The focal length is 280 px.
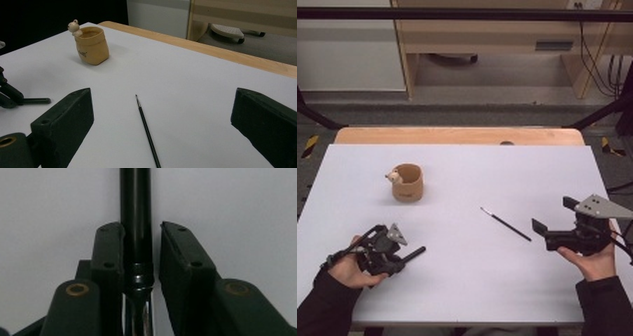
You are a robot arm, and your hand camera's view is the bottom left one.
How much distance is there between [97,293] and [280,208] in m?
0.09

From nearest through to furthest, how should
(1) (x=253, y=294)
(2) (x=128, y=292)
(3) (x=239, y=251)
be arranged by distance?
(1) (x=253, y=294) → (2) (x=128, y=292) → (3) (x=239, y=251)

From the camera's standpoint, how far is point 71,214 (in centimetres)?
10.9

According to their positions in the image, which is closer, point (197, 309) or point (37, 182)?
point (197, 309)

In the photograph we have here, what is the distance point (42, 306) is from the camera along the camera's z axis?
109 mm

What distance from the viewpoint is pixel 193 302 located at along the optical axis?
76 millimetres

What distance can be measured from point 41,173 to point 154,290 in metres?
0.07

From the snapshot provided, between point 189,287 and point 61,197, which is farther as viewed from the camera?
point 61,197

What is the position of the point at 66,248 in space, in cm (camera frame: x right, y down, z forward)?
(-3.3, -0.1, 10.9)

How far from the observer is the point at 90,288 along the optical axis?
6.8 cm

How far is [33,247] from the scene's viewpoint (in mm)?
108

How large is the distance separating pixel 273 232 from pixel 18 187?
0.11 meters

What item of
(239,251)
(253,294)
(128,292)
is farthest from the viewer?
(239,251)

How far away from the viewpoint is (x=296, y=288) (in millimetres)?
122

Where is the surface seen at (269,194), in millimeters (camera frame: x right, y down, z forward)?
(49, -24, 119)

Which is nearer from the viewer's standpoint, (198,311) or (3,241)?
(198,311)

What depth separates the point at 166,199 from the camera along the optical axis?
11.4 centimetres

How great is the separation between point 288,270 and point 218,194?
4.2 centimetres

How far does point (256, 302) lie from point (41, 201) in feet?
0.28

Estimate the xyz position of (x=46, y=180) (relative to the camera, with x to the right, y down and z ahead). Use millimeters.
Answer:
(-42, -29, 107)

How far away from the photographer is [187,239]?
0.280 ft

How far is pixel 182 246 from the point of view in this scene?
0.269ft

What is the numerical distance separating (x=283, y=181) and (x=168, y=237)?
0.06 metres
